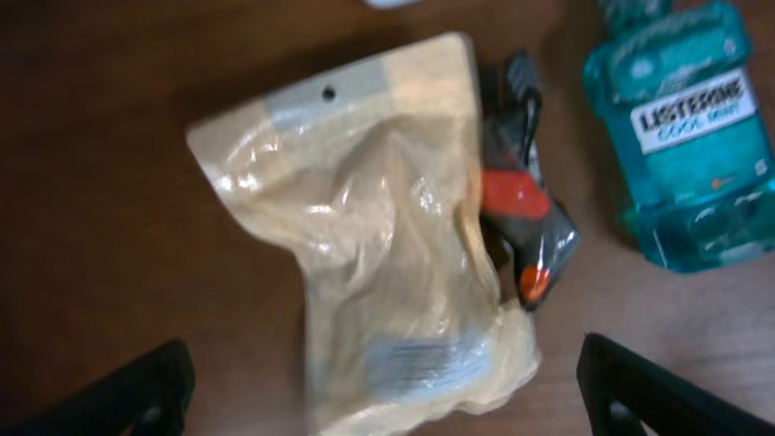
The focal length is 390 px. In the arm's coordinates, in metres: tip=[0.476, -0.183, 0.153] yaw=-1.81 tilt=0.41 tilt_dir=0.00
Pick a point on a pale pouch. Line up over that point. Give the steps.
Pale pouch: at (340, 161)
Where the gripper would land: (410, 262)
Offset right in the image: about -0.041 m
Offset up in the image: about 0.060 m
Image right, in the arm's axes = (cos(yaw), sin(yaw)) = (cos(-1.81), sin(-1.81)) = (-0.237, -0.972)
Image up, in the arm's axes = (-sin(yaw), cos(yaw)) = (0.972, -0.237)
Move = offset right * image right + offset up * image up = -0.041 * (-0.237, -0.972) + 0.060 * (0.972, -0.237) = (0.068, 0.026) m
New position = tip + move = (0.476, -0.183) + (0.068, 0.026) = (0.544, -0.157) m
Distance to move = sqrt(0.068^2 + 0.026^2) = 0.073 m
Lined up before moving (within 0.02 m)? 0.073 >= 0.02, so no
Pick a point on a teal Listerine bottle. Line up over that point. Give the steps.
Teal Listerine bottle: at (669, 85)
Where the gripper would land: (410, 262)
Offset right in the image: about 0.135 m
Offset up in the image: about 0.100 m
Image right, in the arm's axes = (cos(yaw), sin(yaw)) = (cos(-1.81), sin(-1.81)) = (-0.237, -0.972)
Image up, in the arm's axes = (-sin(yaw), cos(yaw)) = (0.972, -0.237)
Move = offset right * image right + offset up * image up = 0.135 * (-0.237, -0.972) + 0.100 * (0.972, -0.237) = (0.065, -0.155) m
New position = tip + move = (0.476, -0.183) + (0.065, -0.155) = (0.541, -0.338) m
Distance to move = sqrt(0.065^2 + (-0.155)^2) = 0.168 m
Lined up before moving (within 0.02 m)? 0.168 >= 0.02, so no
